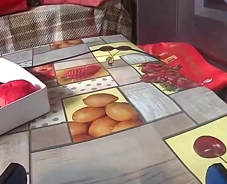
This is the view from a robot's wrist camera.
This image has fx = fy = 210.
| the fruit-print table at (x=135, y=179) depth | 19.6cm |
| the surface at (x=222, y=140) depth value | 23.0cm |
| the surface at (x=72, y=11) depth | 70.2cm |
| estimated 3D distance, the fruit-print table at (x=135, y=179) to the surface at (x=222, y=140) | 11.8cm |
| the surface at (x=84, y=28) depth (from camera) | 72.8cm |
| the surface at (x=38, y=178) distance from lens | 20.0cm |
